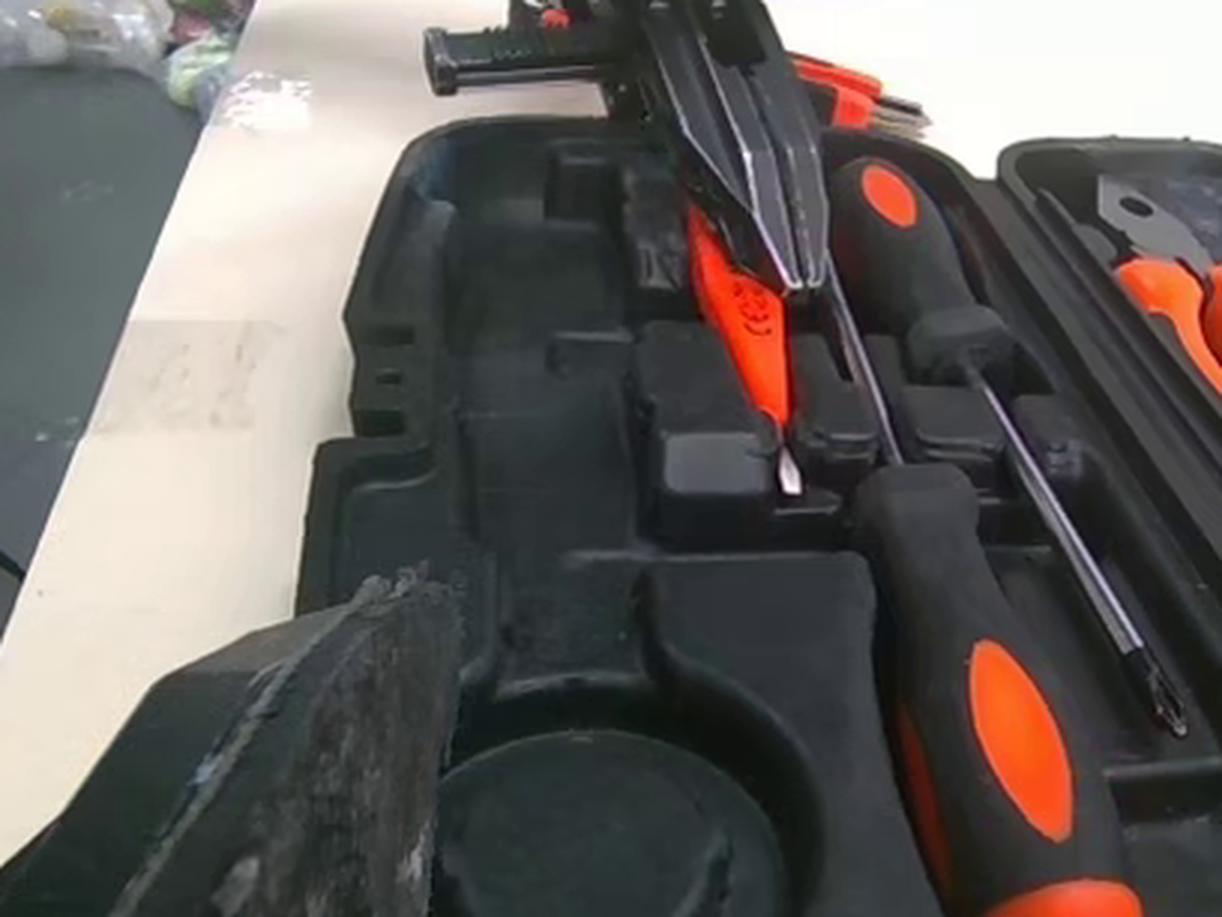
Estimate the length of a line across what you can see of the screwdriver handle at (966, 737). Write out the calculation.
True size ≈ 2.4 cm
Endpoints: (901, 756), (1065, 709)
Apparent size = √((1065 − 901)² + (756 − 709)²) = 171 px
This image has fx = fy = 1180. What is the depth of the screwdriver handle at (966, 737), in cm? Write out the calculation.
Depth = focal length × true size / apparent size = 1180 × 2.4 / 171 = 16.6 cm
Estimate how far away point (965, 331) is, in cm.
24.7
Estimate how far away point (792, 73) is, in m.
0.272
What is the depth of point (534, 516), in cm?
21.3
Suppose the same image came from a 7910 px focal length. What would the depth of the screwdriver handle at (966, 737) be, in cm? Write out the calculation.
Depth = focal length × true size / apparent size = 7910 × 2.4 / 171 = 111.0 cm
